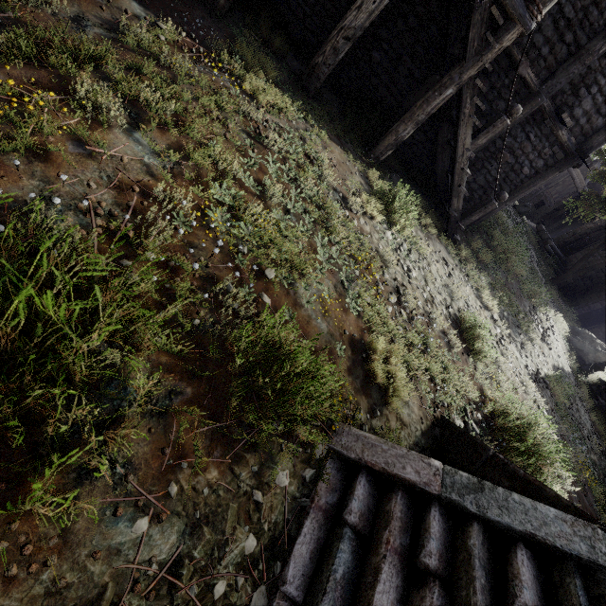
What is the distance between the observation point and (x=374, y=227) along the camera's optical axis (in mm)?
6258

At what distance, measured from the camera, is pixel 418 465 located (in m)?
2.83

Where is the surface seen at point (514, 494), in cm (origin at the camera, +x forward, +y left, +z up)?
(262, -183, -165)

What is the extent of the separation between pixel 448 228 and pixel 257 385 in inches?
344

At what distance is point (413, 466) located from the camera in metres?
2.82

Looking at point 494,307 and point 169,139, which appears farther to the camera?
point 494,307

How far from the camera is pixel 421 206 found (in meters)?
8.80

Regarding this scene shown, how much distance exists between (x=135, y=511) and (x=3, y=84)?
3.46m

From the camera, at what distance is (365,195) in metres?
6.32

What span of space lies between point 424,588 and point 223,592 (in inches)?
57.0

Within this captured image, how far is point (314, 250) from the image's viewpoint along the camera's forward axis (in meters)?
4.46

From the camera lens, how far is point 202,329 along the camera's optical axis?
8.92 ft

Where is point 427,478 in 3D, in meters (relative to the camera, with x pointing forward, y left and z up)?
(2.72, -1.12, -1.58)

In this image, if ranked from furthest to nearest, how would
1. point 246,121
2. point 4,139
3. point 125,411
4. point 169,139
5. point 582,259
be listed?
point 582,259 > point 246,121 > point 169,139 > point 4,139 > point 125,411

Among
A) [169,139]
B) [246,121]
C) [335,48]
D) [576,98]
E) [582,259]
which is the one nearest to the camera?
[169,139]

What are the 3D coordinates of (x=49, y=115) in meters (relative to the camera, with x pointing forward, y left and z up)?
(2.59, 2.16, 1.60)

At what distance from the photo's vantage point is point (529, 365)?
9391 millimetres

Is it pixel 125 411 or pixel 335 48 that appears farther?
pixel 335 48

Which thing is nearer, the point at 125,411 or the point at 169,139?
the point at 125,411

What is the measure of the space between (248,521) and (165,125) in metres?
4.14

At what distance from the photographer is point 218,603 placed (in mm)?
1943

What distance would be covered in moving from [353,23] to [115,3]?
428 cm

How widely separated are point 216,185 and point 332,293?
201cm
